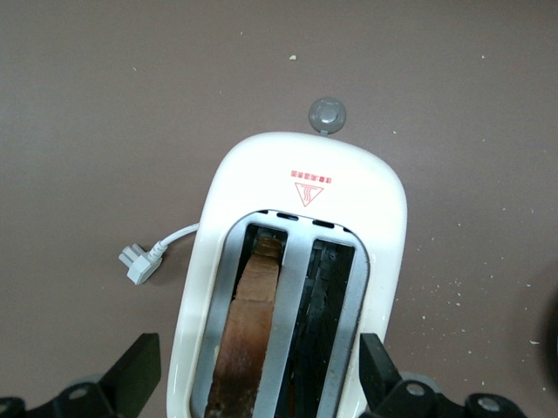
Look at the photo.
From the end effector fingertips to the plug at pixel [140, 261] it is 225mm.
